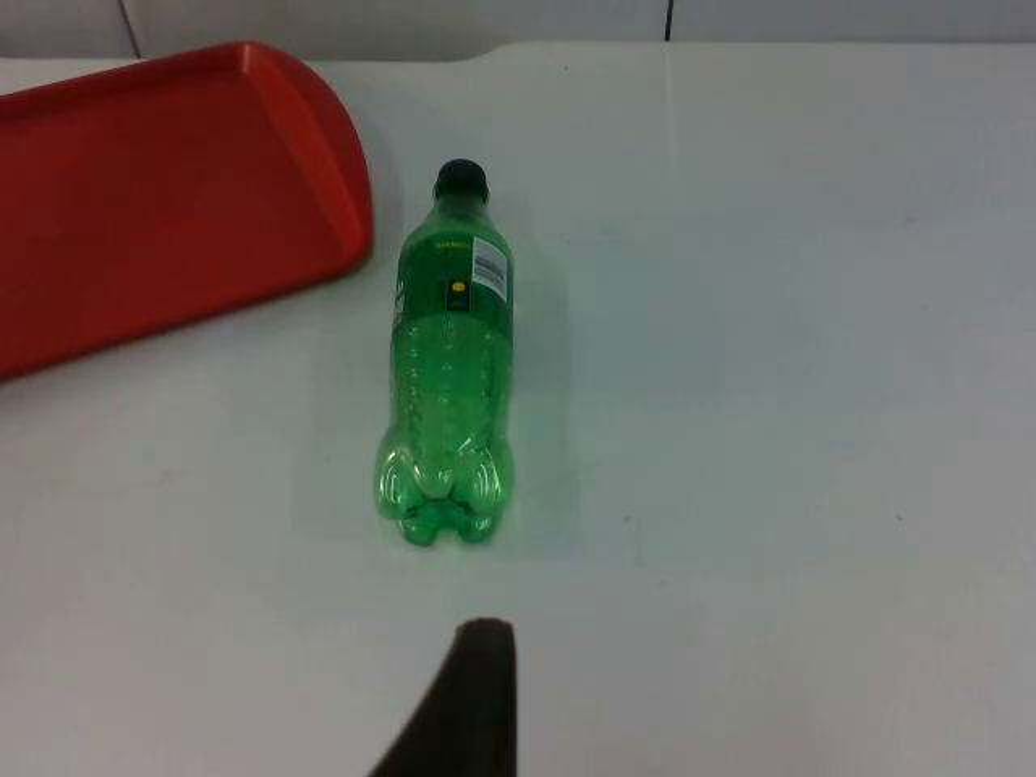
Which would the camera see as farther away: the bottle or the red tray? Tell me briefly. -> The red tray, it's more distant.
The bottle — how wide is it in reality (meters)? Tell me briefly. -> I'd estimate 0.06 meters.
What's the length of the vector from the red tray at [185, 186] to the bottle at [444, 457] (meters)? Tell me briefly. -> It comes to 0.31 meters.
